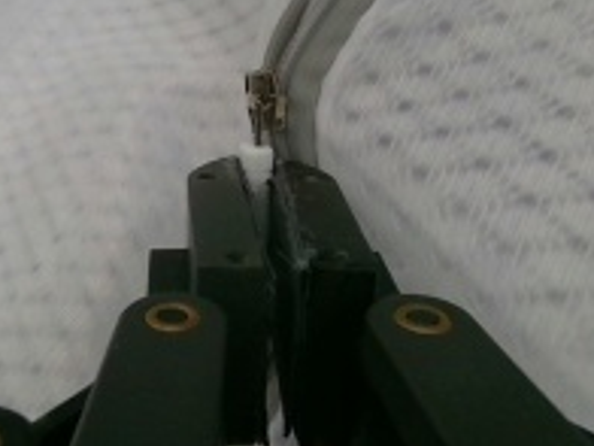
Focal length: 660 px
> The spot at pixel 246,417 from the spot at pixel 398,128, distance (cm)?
~7.9 centimetres
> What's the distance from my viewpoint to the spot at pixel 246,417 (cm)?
~8.4 centimetres
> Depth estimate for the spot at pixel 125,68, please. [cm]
~15.7 centimetres
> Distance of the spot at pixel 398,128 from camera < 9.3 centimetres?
No
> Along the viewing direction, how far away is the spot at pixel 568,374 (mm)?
~110 millimetres
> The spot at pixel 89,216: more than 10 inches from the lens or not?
No
